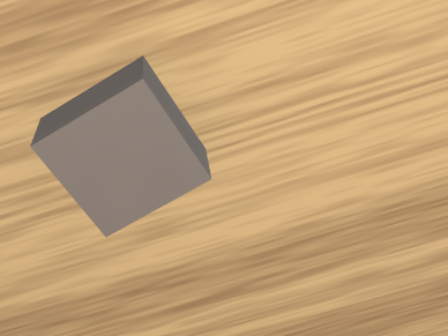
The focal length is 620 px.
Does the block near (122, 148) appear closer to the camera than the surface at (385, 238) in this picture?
Yep
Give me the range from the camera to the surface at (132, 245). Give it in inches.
9.2 in.
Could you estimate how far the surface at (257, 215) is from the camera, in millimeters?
Roughly 234 mm from the viewpoint.
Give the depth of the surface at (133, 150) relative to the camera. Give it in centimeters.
The camera is 19.2 cm from the surface at (133, 150).
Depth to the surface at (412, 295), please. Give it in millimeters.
It's about 262 mm away.
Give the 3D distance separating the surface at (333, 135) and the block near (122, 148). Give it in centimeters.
I get 7.6 cm.
